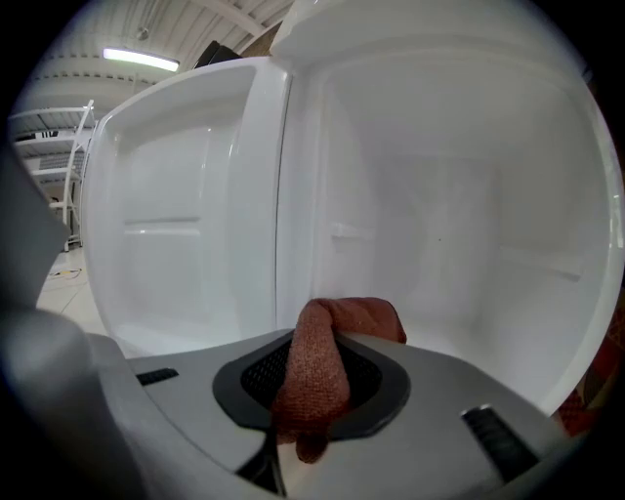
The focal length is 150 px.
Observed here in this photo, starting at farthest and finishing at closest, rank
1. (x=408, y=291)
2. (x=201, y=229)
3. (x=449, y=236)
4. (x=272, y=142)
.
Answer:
1. (x=408, y=291)
2. (x=449, y=236)
3. (x=201, y=229)
4. (x=272, y=142)

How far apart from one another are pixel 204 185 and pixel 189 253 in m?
0.072

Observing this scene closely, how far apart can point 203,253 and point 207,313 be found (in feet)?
0.236

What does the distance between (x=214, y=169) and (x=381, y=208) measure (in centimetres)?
21.7

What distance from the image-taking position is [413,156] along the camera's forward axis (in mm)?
170

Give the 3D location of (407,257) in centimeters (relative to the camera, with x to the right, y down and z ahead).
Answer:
(14.7, 1.2, 20.7)

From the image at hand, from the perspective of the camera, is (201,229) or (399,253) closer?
(201,229)

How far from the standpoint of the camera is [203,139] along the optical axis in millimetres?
111

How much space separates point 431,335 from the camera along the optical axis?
0.180 meters

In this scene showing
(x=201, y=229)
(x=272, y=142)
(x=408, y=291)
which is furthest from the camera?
(x=408, y=291)

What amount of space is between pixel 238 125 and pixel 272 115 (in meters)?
0.046

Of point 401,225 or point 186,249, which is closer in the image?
point 186,249

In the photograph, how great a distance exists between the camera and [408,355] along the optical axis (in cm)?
5.9

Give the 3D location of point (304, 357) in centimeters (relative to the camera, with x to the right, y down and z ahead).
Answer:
(-0.5, 5.9, 7.0)

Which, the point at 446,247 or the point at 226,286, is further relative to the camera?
the point at 446,247

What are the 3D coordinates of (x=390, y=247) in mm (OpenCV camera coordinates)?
(121, -4, 218)

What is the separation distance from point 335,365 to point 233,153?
0.593ft

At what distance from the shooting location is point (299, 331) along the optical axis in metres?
0.090

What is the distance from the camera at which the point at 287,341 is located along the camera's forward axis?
8.3cm

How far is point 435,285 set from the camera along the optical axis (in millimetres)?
186

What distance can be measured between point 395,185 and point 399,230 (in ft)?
0.231

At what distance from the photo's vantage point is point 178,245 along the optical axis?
0.414 feet

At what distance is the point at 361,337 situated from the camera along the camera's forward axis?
0.087 metres
